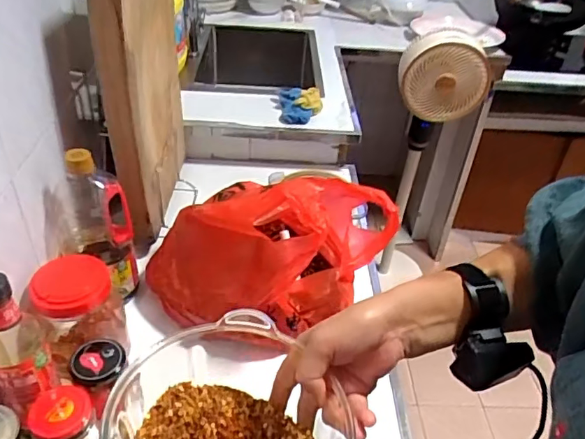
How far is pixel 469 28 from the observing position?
5.527 ft

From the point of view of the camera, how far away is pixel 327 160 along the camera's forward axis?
4.000ft

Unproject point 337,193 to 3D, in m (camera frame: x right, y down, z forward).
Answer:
(0.075, -0.044, 0.866)

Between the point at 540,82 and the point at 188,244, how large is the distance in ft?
4.610

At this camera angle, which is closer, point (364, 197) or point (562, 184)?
point (562, 184)

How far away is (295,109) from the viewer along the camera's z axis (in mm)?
1166

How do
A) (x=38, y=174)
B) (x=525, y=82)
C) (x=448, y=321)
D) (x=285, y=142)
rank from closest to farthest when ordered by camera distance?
(x=448, y=321) < (x=38, y=174) < (x=285, y=142) < (x=525, y=82)

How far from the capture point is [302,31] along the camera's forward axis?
1.862 m

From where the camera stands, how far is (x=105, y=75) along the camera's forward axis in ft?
2.387

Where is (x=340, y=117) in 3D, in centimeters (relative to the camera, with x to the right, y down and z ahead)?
(11.2, -23.7, 120.3)

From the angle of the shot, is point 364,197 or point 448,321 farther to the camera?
point 364,197

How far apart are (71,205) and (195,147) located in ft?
1.597

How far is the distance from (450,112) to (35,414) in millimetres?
1257

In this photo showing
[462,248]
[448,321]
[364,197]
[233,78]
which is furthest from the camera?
[462,248]

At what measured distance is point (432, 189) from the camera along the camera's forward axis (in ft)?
6.683

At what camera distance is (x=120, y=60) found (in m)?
0.724

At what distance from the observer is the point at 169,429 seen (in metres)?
0.410

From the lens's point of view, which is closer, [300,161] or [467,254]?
[300,161]

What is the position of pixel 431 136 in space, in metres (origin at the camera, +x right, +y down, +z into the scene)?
(0.441, -0.263, 1.640)

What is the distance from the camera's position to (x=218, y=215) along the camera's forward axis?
76.0 cm

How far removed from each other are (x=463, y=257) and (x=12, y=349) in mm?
1989

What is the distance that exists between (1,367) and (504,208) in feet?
6.492

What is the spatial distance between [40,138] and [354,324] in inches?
20.62
